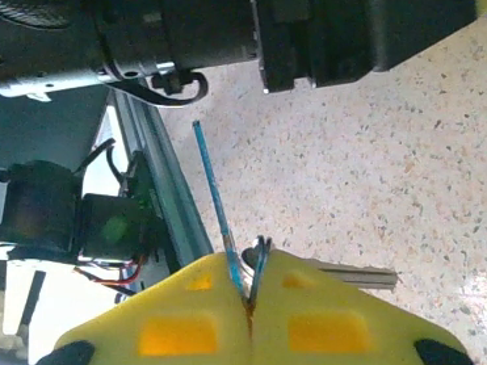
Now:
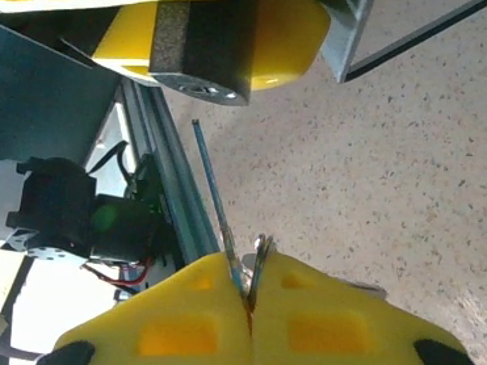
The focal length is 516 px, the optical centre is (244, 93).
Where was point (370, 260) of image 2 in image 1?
[352, 224]
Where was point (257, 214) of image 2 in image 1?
[241, 194]
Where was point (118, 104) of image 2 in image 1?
[110, 107]
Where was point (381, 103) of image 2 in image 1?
hidden
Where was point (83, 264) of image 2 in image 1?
[74, 268]
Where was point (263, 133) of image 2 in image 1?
[241, 109]
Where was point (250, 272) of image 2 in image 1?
on the gripper
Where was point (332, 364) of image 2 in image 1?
on the gripper
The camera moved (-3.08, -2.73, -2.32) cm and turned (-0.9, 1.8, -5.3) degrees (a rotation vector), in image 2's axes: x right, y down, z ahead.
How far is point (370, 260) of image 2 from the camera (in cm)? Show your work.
Match in image 1: (352, 224)
Lens distortion: small
With the camera's turn undone = (352, 224) rotated by (0.9, -1.8, 5.3) degrees = (323, 223)
Disparity in x = 323 - 370 = -47 px
Pixels from centre = 323 - 244 = 79 px
Depth = (focal length × move right - pixels from centre × move ahead) / disparity = (516 × (-3.08) - 79 × (-2.32)) / (-47) = (-1589.28 - (-183.28)) / (-47) = -1406 / (-47) = 29.9 cm
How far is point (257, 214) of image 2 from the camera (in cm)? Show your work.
Match in image 1: (241, 194)
Lens distortion: small
With the camera's turn undone = (241, 194) rotated by (0.9, -1.8, 5.3) degrees = (216, 184)
Disparity in x = 216 - 257 = -41 px
Pixels from centre = 216 - 244 = -28 px
Depth = (focal length × move right - pixels from centre × move ahead) / disparity = (516 × (-3.08) - (-28) × (-2.32)) / (-41) = (-1589.28 - 64.96) / (-41) = -1654.24 / (-41) = 40.3 cm
